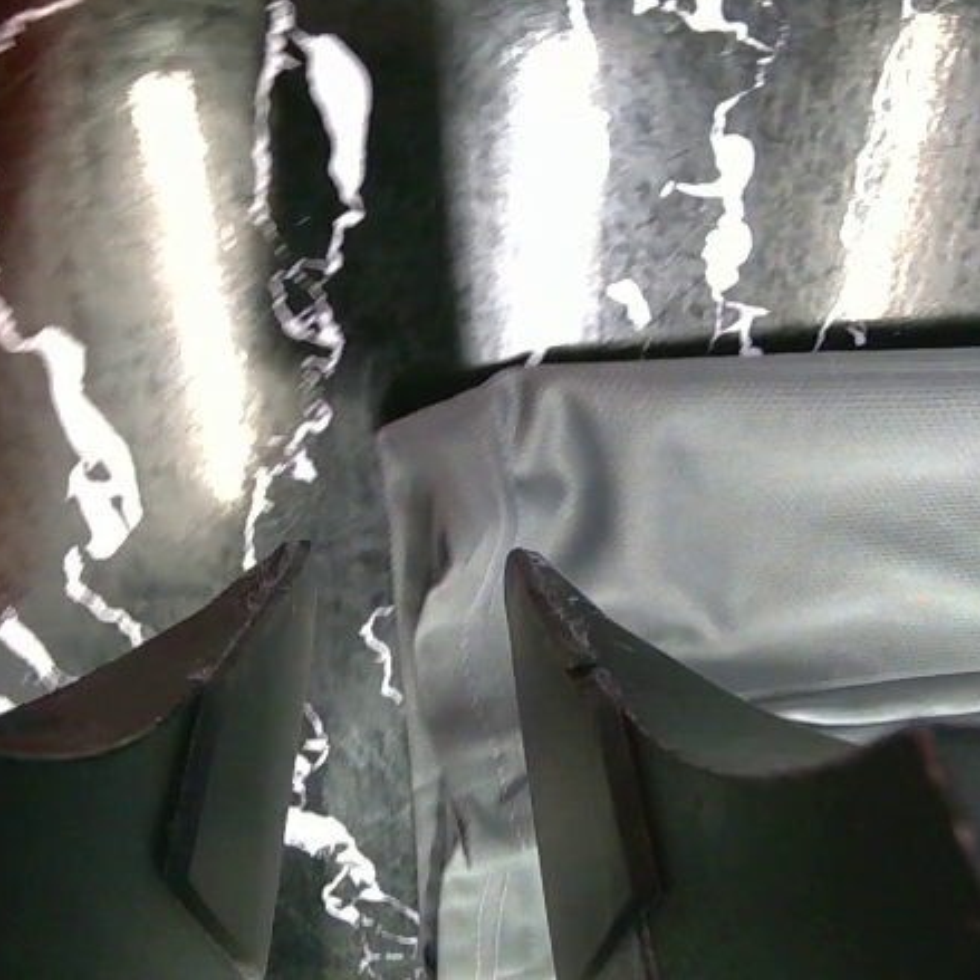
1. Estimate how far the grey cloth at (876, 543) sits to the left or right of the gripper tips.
Right by 10.4cm.
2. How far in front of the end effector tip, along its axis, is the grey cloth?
2.9cm.
